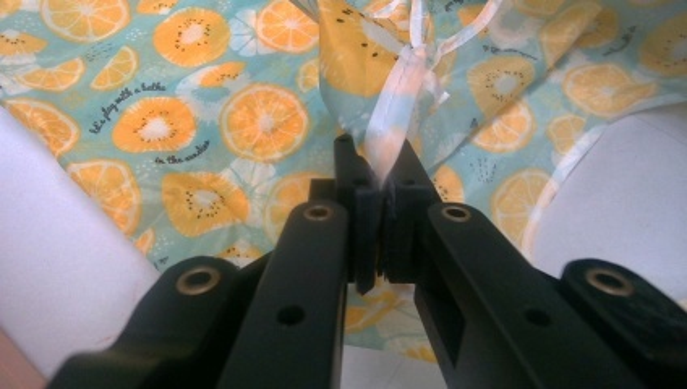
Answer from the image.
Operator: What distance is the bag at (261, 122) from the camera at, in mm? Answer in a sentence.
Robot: The camera is separated from the bag at (261, 122) by 194 mm.
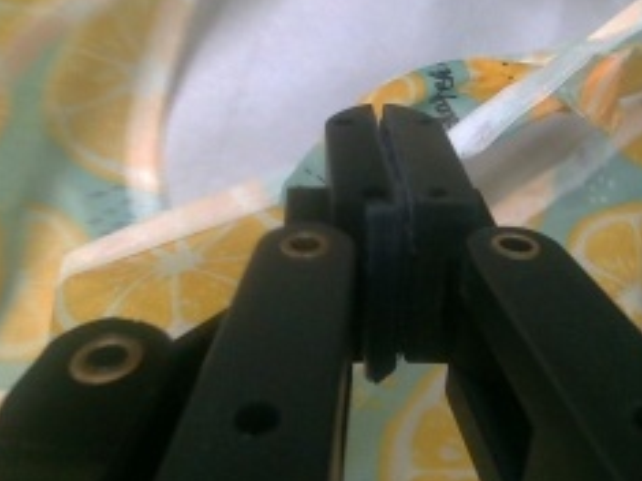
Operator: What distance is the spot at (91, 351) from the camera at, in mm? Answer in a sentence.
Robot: The camera is separated from the spot at (91, 351) by 66 mm.
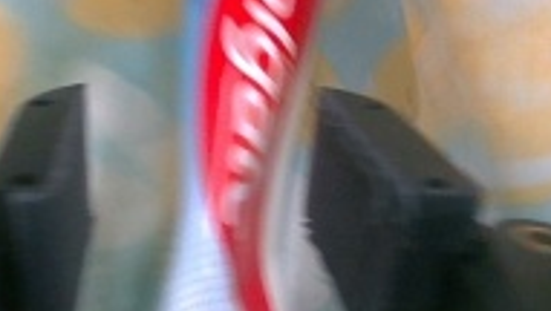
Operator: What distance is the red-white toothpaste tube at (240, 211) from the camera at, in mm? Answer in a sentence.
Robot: The camera is separated from the red-white toothpaste tube at (240, 211) by 102 mm.
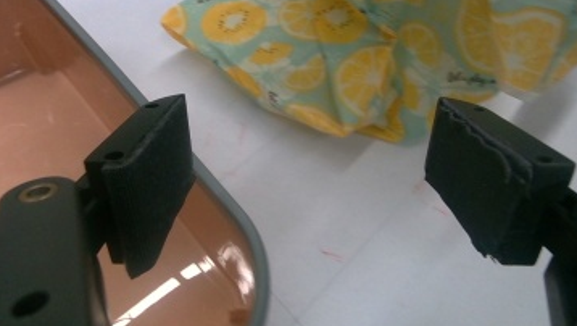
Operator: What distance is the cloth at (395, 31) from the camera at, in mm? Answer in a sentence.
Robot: The camera is separated from the cloth at (395, 31) by 212 mm.
